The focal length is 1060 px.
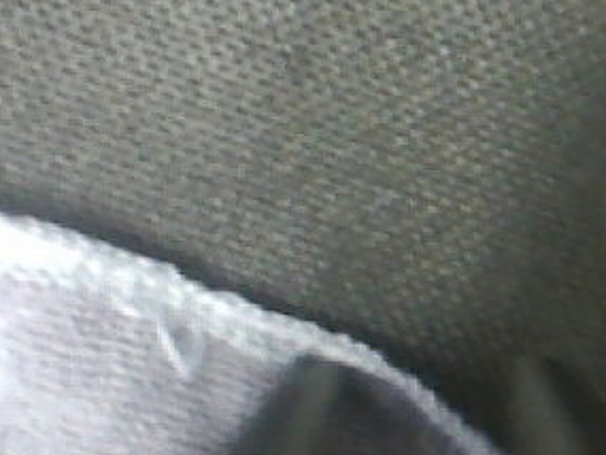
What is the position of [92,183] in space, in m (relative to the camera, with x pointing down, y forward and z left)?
(-0.005, 0.122, 0.023)

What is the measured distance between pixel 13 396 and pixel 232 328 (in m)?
0.025

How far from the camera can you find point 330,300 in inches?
4.83

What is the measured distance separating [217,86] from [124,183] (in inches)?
0.59

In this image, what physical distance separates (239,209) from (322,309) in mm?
15

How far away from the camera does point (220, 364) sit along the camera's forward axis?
4.85 inches

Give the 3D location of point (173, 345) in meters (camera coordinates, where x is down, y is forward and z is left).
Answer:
(0.013, 0.123, 0.014)

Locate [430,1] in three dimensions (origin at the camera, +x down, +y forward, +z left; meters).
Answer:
(-0.026, 0.120, -0.015)

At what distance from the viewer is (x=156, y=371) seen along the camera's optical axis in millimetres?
124

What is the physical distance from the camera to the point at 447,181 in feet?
0.402

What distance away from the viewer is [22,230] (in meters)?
0.121

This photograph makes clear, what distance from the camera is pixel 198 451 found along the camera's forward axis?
0.407ft

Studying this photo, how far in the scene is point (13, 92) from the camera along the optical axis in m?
0.122

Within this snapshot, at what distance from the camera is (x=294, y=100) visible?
0.121 m

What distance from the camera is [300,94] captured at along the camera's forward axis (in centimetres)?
12.1

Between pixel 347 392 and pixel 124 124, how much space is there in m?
0.039

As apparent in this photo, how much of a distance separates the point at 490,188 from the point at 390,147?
0.013m

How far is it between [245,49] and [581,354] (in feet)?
0.170
